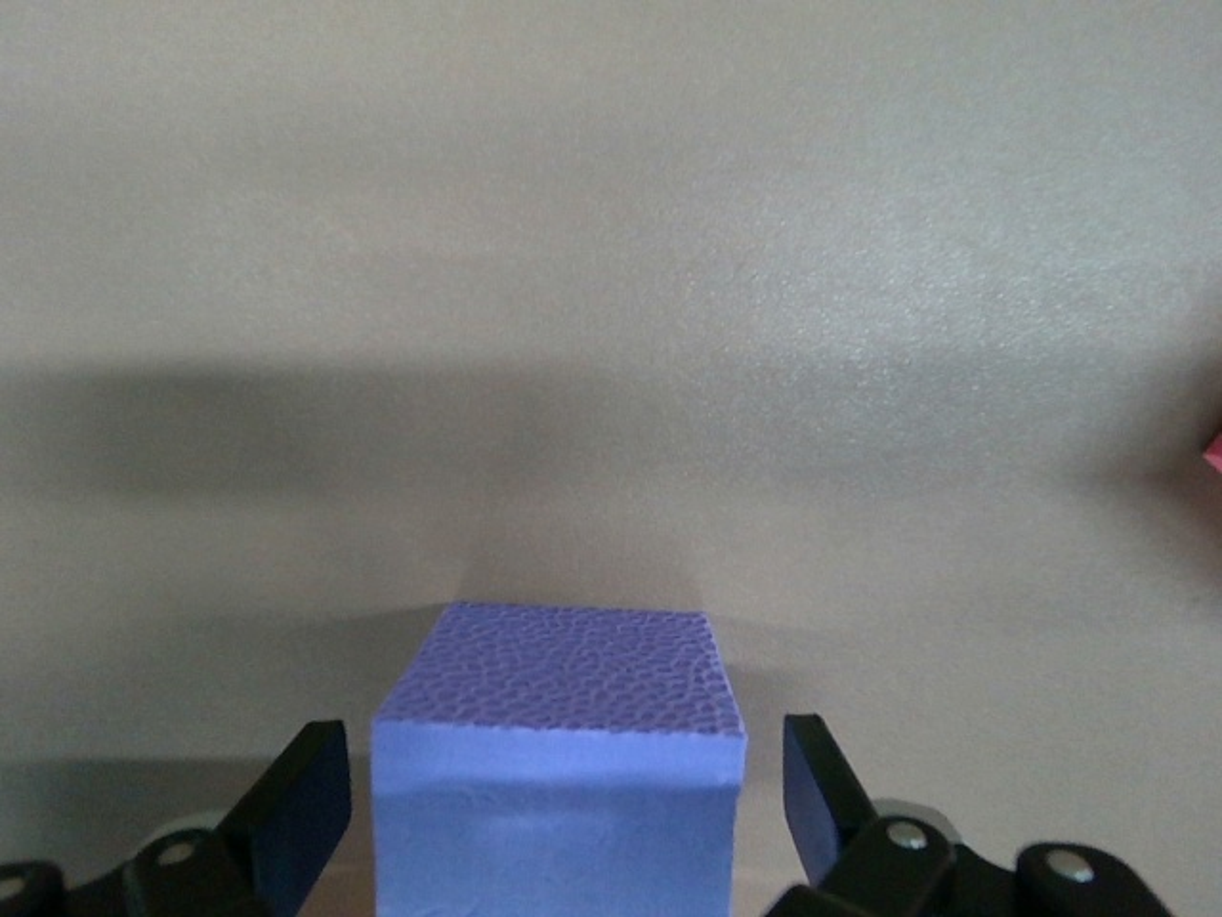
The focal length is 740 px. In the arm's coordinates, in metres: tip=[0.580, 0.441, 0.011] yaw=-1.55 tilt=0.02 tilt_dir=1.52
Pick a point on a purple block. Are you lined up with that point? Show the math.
Purple block: pixel (554, 753)
Where the gripper would land: (566, 730)
Error right in the picture: about 0.002 m
Error up in the picture: about 0.020 m, ignoring height (the point only appears below the landing spot because of the viewpoint)
Picture right, in the arm's axes = (cos(yaw), sin(yaw)) = (cos(-1.55), sin(-1.55)) = (0.021, -1.000)
Picture up, in the arm's axes = (-sin(yaw), cos(yaw)) = (1.000, 0.021)
Move = error right * picture right + error up * picture up = 0.002 * (0.021, -1.000) + 0.020 * (1.000, 0.021) = (0.020, -0.002) m
Target = tip + move = (0.580, 0.441) + (0.020, -0.002) = (0.600, 0.439) m
Distance to move = sqrt(0.020^2 + (-0.002)^2) = 0.02010 m
Lined up (within 0.02 m)? 0.02010 >= 0.02, so no
